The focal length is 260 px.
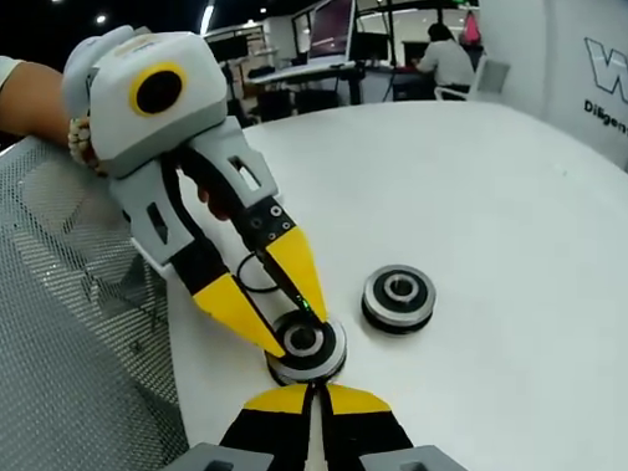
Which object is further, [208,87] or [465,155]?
[465,155]

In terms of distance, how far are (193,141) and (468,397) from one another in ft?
0.662

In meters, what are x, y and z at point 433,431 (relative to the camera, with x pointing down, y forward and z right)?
(0.094, 0.091, 0.058)

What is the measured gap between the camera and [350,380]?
120 mm

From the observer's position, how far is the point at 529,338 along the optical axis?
0.116 metres

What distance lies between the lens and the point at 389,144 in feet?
1.215

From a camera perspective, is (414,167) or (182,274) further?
(414,167)

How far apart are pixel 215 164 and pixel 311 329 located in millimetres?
99

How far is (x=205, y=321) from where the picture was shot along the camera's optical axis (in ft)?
0.519

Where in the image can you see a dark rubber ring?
(402, 302)

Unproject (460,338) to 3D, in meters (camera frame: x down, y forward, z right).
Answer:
(0.059, 0.129, 0.087)

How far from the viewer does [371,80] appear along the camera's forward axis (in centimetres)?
180.7

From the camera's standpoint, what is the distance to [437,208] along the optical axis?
23.3cm

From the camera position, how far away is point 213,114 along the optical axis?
0.120m

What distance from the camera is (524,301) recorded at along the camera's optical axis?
0.138 m

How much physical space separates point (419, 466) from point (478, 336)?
0.374 feet

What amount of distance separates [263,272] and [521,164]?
0.419 meters

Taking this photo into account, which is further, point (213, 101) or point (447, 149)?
point (447, 149)
